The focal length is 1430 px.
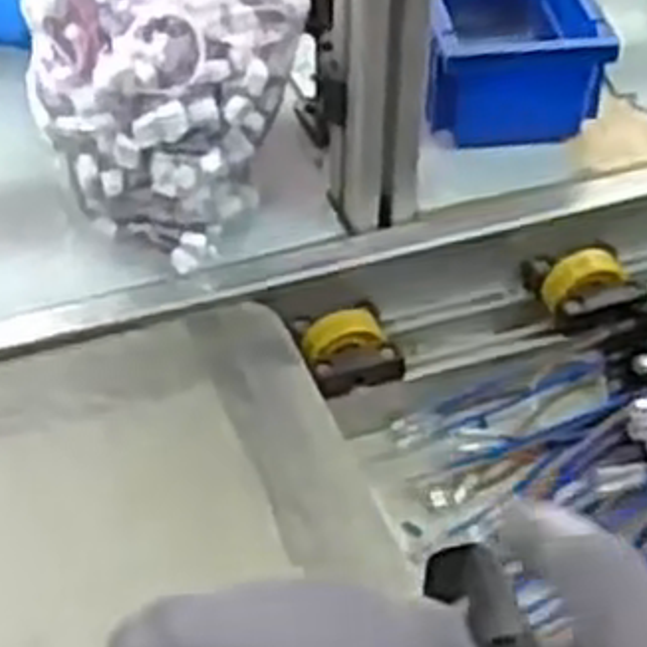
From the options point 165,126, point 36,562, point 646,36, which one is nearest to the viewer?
point 36,562

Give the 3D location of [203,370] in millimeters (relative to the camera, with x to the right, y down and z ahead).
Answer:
(-62, 24, 740)

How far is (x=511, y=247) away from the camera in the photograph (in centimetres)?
86.2

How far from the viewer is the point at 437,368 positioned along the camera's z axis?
2.713 feet

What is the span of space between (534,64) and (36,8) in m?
0.290

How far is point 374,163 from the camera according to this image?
0.783m

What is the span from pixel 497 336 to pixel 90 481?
26.6 cm

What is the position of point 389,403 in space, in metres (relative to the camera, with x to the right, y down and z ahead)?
(0.036, 0.044, 0.809)

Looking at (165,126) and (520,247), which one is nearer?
(165,126)

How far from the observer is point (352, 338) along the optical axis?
787 millimetres

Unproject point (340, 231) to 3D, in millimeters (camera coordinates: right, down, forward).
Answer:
(9, -53, 822)

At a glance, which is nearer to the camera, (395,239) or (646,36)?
(395,239)

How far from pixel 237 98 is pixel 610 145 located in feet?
0.812

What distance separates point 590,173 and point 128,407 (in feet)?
1.057

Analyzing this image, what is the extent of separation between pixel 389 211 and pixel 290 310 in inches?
3.14

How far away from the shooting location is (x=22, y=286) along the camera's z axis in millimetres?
787

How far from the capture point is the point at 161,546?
0.667 meters

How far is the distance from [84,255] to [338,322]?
0.488 ft

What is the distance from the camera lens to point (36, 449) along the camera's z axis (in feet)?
2.308

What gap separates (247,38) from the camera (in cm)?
74.9

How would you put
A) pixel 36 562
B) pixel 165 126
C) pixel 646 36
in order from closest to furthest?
pixel 36 562
pixel 165 126
pixel 646 36

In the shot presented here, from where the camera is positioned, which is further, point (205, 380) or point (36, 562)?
point (205, 380)

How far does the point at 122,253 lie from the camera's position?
0.794 m
